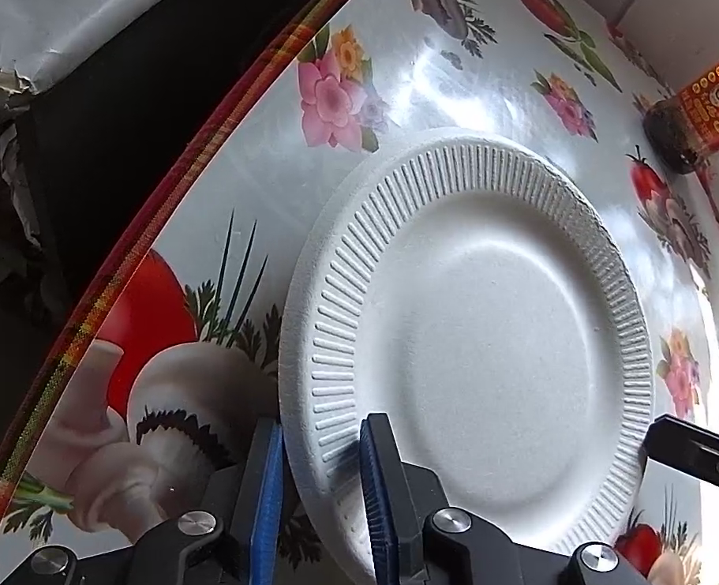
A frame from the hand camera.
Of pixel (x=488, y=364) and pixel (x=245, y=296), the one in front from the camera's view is pixel (x=245, y=296).
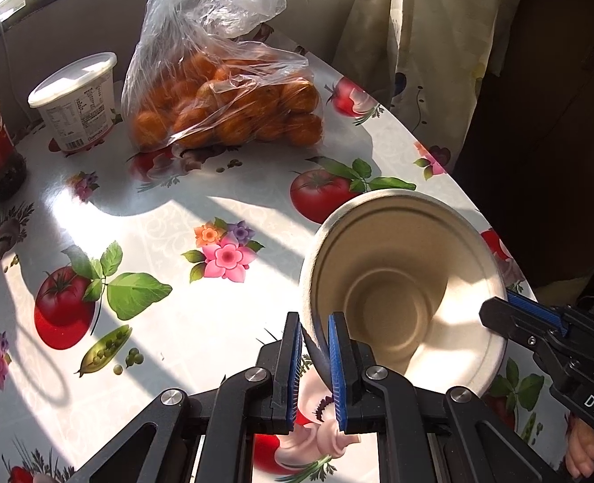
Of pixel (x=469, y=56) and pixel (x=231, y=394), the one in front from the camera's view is pixel (x=231, y=394).
